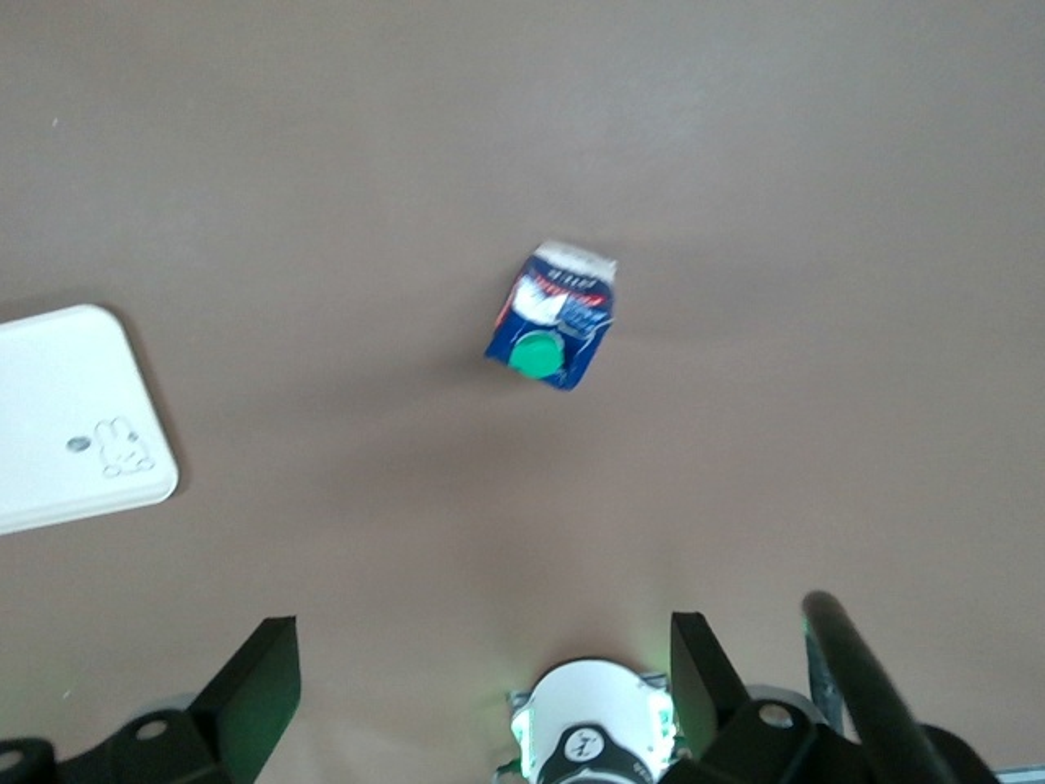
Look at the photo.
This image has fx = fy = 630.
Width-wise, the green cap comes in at 34 mm.
